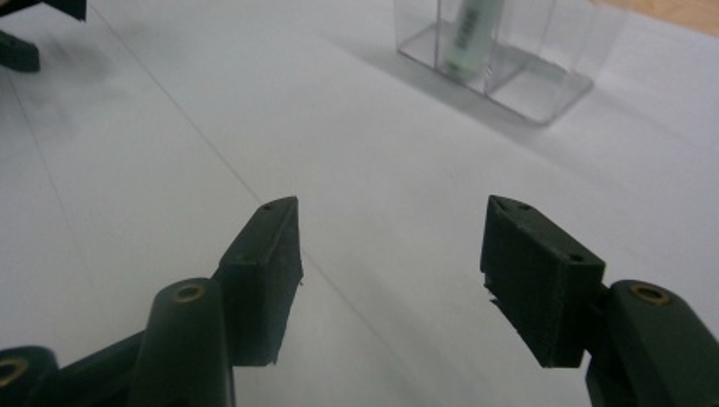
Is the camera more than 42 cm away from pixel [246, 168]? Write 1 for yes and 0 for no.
0
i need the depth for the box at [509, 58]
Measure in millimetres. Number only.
230
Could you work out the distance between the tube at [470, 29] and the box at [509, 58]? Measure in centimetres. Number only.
3.0
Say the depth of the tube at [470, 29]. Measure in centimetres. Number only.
22.7
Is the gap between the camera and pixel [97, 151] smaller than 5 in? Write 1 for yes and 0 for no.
0
